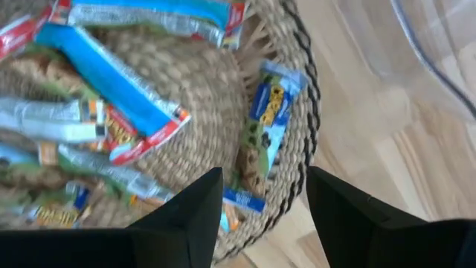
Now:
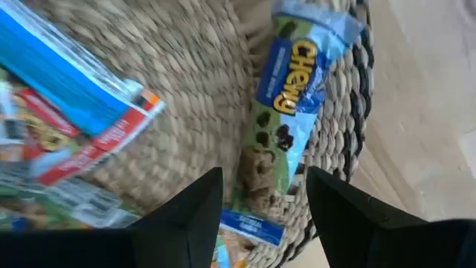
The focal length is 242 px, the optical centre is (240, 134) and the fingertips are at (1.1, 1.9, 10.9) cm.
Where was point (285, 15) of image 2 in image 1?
[266, 70]
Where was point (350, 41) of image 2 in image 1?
[303, 86]
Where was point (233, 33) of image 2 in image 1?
[236, 77]
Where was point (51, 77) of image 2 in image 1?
[126, 98]
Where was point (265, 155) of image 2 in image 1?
[254, 150]
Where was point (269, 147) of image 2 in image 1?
[256, 146]
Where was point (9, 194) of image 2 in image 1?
[88, 173]
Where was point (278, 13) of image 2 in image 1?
[263, 68]
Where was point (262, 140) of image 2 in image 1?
[252, 141]
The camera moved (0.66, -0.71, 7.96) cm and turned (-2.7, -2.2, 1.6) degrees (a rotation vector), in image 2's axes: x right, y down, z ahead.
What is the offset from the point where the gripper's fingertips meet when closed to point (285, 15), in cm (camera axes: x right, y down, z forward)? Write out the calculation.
Same point in image 1: (266, 70)
Lens distortion: small
Corrected for the turn = (266, 70) rotated by (2.7, 2.2, -1.6) degrees = (274, 56)
Disparity in y = 56 − 15 = 41 px
Pixels from centre = 56 − 134 = -78 px
Depth = (focal length × move down − pixels from centre × move ahead) / disparity = (242 × (-0.71) − (-78) × 7.96) / 41 = (-171.82 − (-620.88)) / 41 = 449.06 / 41 = 11.0 cm
Right of the camera = (x − centre x) × depth / focal length = (285 − 240) × 11.0 / 242 = 2.0 cm
Down from the camera = (y − centre y) × depth / focal length = (15 − 134) × 11.0 / 242 = -5.4 cm
From the fingertips = (right, down, depth) − fingertips = (2.0, -5.4, 11.0) − (1.1, 1.9, 10.9) = (0.9, -7.3, 0.1) cm
Between the fingers? no
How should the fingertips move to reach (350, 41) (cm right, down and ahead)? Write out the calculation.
Same point in image 1: (303, 86)
Lens distortion: small
Corrected for the turn = (303, 86) rotated by (2.7, 2.2, -1.6) degrees = (312, 72)
Disparity in x = 312 − 350 = -38 px
Pixels from centre = 312 − 240 = 72 px
Depth = (focal length × move right − pixels from centre × move ahead) / disparity = (242 × 0.66 − 72 × 7.96) / (-38) = (159.72 − 573.12) / (-38) = -413.4 / (-38) = 10.9 cm
Right of the camera = (x − centre x) × depth / focal length = (350 − 240) × 10.9 / 242 = 5.0 cm
Down from the camera = (y − centre y) × depth / focal length = (41 − 134) × 10.9 / 242 = -4.2 cm
From the fingertips = (right, down, depth) − fingertips = (5.0, -4.2, 10.9) − (1.1, 1.9, 10.9) = (3.9, -6.1, 0.0) cm
Between the fingers? no
